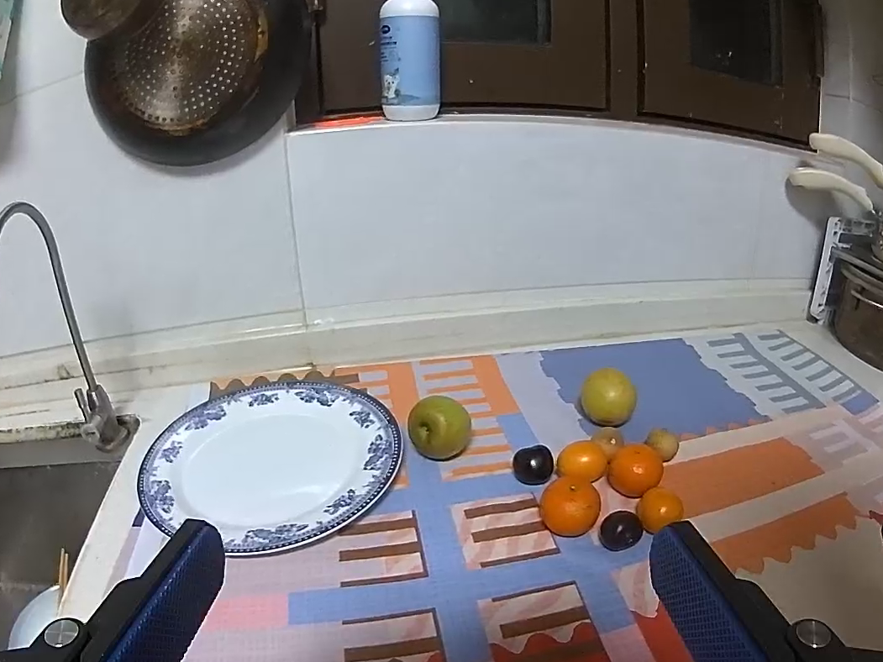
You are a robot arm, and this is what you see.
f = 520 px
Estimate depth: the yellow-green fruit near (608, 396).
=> 41.4 cm
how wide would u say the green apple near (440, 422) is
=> 4.8 cm
